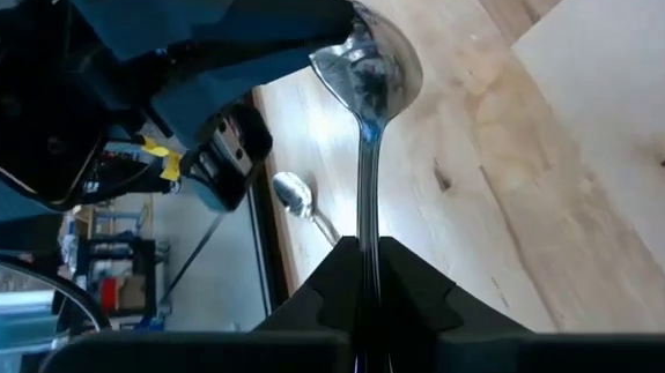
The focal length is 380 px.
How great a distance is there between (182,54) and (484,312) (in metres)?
0.13

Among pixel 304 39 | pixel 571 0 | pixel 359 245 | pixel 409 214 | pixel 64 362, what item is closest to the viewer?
pixel 64 362

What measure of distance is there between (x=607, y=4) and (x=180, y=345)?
0.670 feet

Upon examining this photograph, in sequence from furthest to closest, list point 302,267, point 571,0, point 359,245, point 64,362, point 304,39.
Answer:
point 302,267 → point 571,0 → point 304,39 → point 359,245 → point 64,362

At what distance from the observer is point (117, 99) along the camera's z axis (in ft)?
0.46

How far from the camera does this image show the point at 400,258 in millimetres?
87

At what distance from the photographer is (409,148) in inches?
9.82

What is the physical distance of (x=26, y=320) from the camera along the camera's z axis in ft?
9.71

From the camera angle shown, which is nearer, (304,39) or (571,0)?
(304,39)

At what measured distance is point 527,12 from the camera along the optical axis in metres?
0.19

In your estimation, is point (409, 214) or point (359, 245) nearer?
point (359, 245)

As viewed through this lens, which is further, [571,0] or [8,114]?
[571,0]

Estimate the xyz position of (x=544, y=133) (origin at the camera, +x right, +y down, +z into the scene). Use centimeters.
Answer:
(10.1, -2.5, 17.6)

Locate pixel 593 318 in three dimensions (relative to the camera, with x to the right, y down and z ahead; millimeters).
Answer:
(108, 55, 152)

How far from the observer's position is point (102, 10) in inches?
4.47

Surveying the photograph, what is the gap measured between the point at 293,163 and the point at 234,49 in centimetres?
26.0

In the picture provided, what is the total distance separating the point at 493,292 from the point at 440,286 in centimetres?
13.9

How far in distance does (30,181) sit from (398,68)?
0.13 metres

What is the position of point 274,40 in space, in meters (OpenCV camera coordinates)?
(-0.018, -0.046, 0.118)

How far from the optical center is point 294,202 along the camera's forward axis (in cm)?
37.1

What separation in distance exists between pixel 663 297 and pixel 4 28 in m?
0.25

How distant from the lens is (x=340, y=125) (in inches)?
12.65

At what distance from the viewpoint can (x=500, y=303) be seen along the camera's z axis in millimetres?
187
